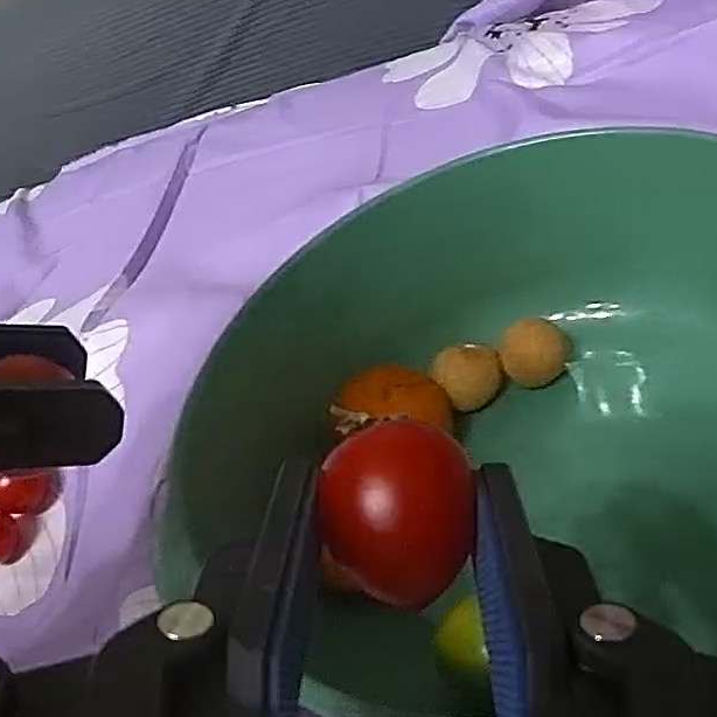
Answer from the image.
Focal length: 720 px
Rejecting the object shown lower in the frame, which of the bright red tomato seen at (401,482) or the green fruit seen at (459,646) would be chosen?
the bright red tomato

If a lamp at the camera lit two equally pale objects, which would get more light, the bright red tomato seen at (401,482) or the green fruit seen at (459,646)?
the bright red tomato

